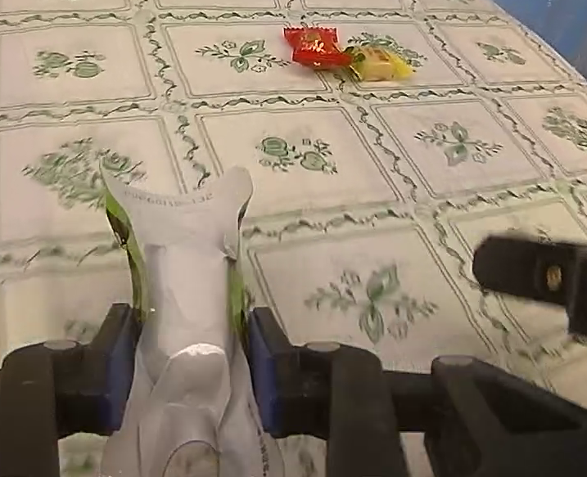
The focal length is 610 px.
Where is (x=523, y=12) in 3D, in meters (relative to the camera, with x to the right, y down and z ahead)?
(0.421, -0.384, 0.982)

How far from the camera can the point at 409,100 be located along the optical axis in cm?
35.1

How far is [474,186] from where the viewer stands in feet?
1.015

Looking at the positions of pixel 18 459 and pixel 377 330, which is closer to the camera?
pixel 18 459

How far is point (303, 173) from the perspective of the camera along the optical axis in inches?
11.29

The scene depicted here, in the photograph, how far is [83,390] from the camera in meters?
0.091

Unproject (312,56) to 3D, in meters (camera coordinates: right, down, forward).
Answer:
(0.012, -0.102, 0.337)

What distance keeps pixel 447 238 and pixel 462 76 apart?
155mm

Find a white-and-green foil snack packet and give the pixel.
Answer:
[186, 308]

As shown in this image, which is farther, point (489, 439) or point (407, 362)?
point (407, 362)

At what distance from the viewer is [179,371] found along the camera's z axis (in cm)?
13.1

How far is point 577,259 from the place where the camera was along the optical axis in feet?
0.466

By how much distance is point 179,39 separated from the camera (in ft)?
1.122

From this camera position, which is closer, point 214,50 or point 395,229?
point 395,229

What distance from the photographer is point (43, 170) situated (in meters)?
0.251

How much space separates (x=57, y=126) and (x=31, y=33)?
8.6 centimetres

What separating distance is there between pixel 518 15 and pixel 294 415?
1049 millimetres

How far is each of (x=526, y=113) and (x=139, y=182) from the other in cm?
25.2
